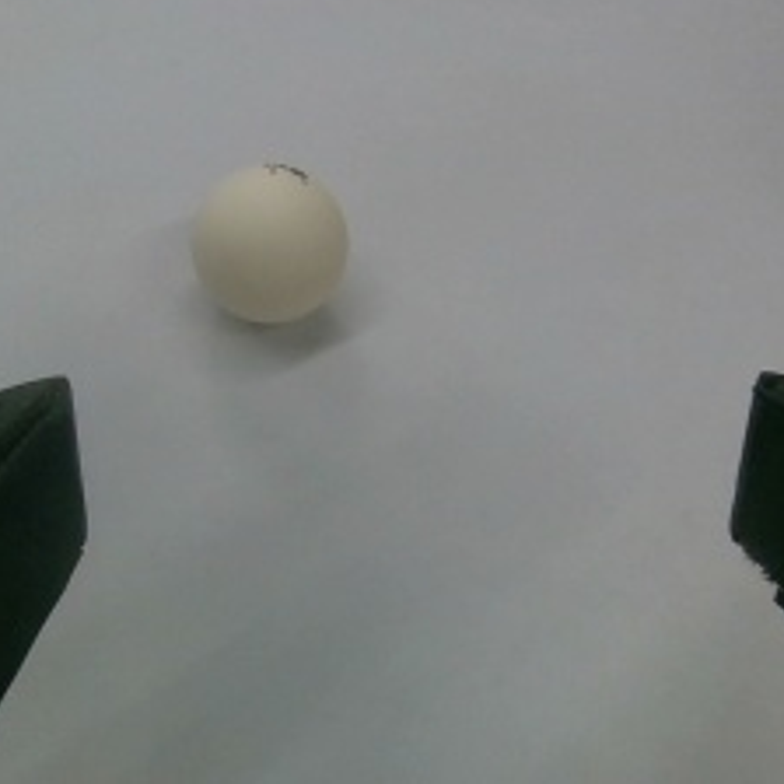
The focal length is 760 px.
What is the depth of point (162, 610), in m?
0.155
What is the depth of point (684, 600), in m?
0.170
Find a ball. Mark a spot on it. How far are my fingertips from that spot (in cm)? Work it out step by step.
Where the fingertips would meet: at (402, 407), depth ≈ 11.2 cm
Ball: at (271, 246), depth ≈ 17.7 cm
Ahead = object depth - fingertip depth = 17.7 - 11.2 = 6.5 cm
Right of the fingertips ≈ -2.4 cm
Down from the fingertips ≈ -3.4 cm
Straight-line distance = √(ahead² + right² + down²) = √(6.5² + (-2.4)² + (-3.4)²) = 7.7 cm
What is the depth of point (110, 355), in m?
0.191
